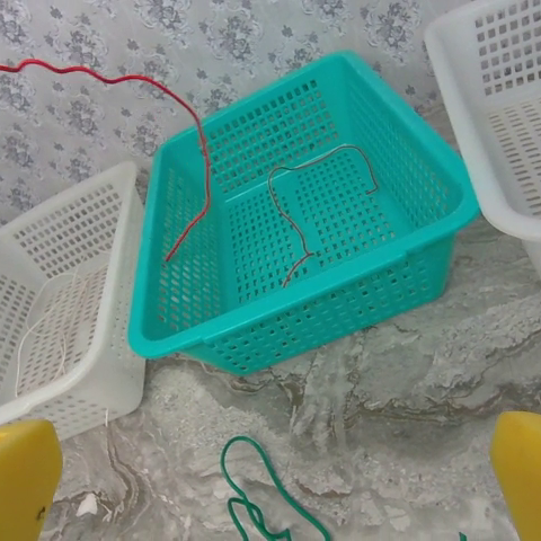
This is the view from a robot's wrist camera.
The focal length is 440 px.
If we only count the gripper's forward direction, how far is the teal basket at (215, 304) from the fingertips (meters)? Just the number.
0.308

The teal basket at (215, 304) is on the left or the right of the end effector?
left

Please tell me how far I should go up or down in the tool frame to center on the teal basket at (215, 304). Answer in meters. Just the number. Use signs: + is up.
-0.142

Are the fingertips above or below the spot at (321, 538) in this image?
above

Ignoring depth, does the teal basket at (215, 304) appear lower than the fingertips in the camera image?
no

